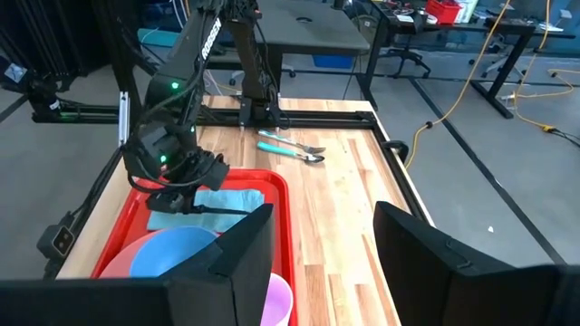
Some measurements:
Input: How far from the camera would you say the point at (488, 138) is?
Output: The camera sees the point at (488, 138) at a depth of 8.3 ft.
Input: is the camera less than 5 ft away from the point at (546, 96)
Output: no
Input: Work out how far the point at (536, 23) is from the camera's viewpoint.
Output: The range from the camera to the point at (536, 23) is 7.8 ft.
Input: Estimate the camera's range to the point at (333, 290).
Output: The z-distance from the camera to the point at (333, 290) is 1.8 ft.
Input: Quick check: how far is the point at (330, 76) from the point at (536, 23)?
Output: From the point at (330, 76) to the point at (536, 23) it is 5.8 ft.
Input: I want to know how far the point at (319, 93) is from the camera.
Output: The camera depth at the point at (319, 93) is 9.3 ft.
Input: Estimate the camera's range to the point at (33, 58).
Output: The camera is separated from the point at (33, 58) by 8.0 ft.
